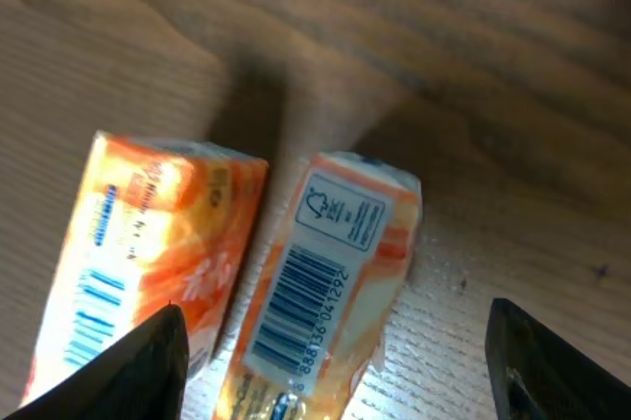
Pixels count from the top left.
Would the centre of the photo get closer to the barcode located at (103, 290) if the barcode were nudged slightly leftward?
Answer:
no
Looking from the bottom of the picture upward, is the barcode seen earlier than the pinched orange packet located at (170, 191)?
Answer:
yes
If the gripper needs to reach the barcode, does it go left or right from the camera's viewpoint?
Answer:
left
